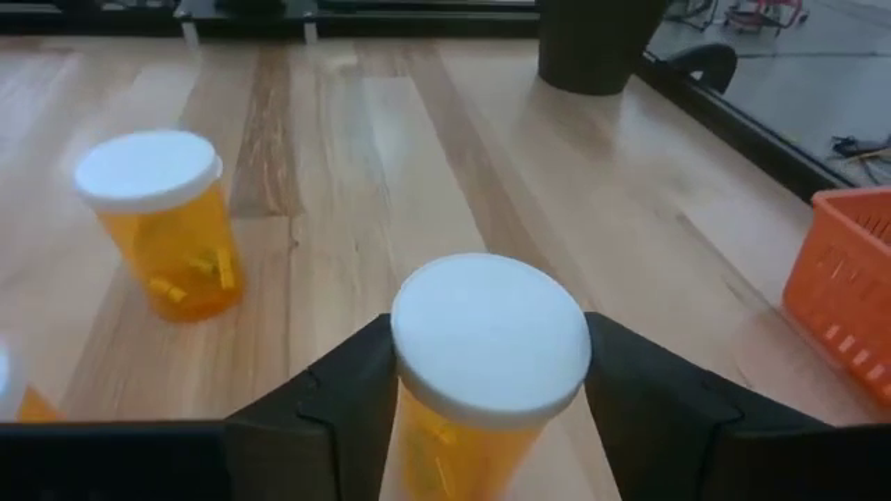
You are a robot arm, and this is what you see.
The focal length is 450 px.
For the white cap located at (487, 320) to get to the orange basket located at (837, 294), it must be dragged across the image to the right.
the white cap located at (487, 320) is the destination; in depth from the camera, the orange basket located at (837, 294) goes closer
